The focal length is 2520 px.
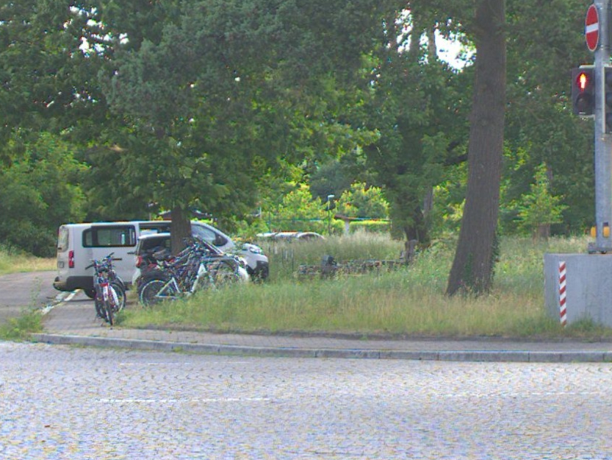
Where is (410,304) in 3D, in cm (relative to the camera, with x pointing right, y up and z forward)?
(155, -110, 3746)

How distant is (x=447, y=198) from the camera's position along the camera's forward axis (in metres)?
72.5

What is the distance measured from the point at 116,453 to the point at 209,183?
35.0m

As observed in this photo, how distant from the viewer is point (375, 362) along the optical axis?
27892 millimetres

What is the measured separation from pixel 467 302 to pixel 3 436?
20510 mm

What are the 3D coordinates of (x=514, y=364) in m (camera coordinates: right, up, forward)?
(2.20, -1.41, 26.56)

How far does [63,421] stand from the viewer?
1988cm

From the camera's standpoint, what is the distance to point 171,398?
73.7ft

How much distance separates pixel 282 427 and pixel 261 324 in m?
16.3

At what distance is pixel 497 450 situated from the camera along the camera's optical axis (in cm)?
1724

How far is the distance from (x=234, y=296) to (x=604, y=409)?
18.9 meters

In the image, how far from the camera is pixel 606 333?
3163cm

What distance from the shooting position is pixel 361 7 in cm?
3611

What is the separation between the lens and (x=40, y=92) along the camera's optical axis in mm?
50651

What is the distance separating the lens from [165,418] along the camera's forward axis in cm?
2005

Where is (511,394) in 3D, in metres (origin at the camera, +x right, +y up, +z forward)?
(1.85, -1.46, 22.60)

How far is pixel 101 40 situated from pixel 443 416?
3210 centimetres
